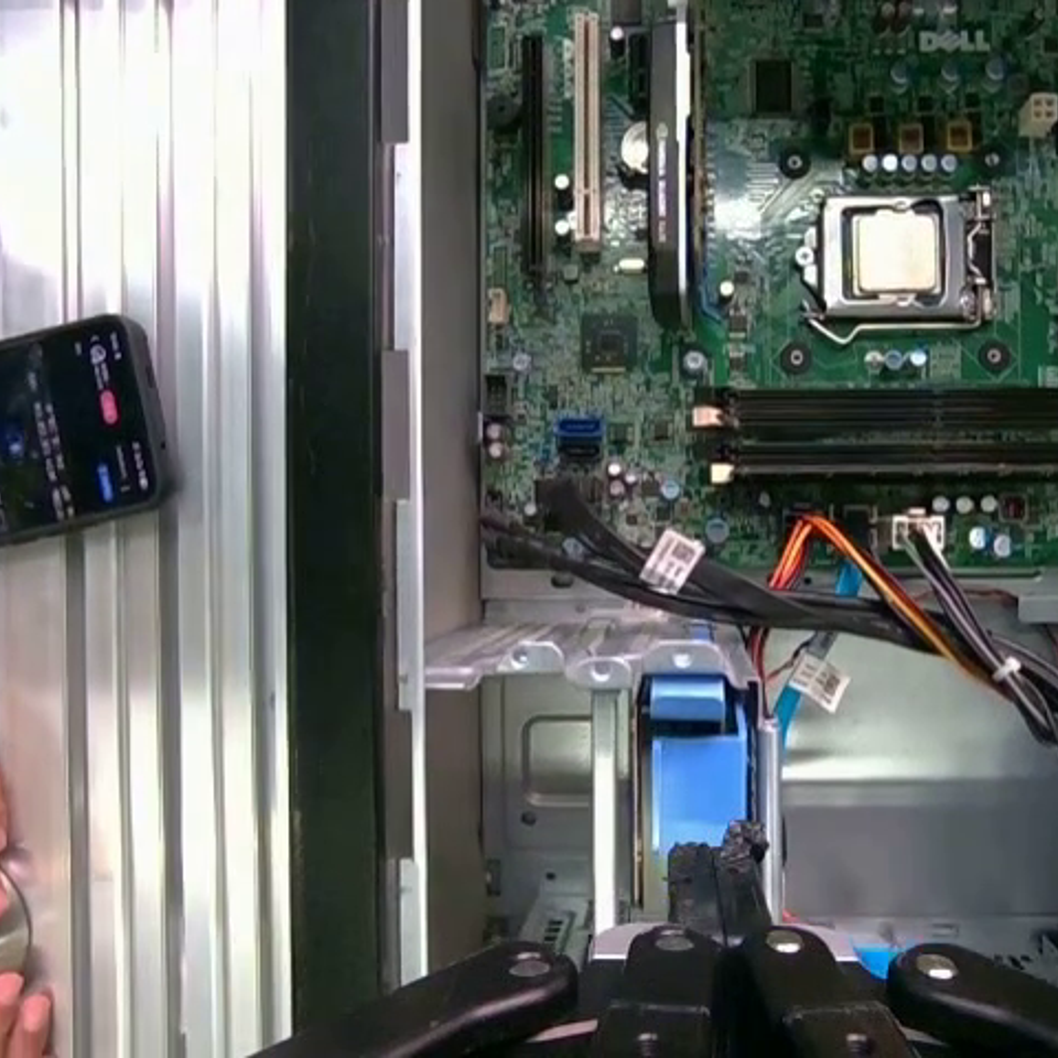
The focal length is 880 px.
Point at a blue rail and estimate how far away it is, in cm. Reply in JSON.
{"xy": [686, 761], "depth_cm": 19.2}
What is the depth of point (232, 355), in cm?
35.3
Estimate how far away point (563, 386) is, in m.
0.331
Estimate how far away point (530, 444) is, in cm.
33.1
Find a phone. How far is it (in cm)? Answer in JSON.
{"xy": [54, 430], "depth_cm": 34.3}
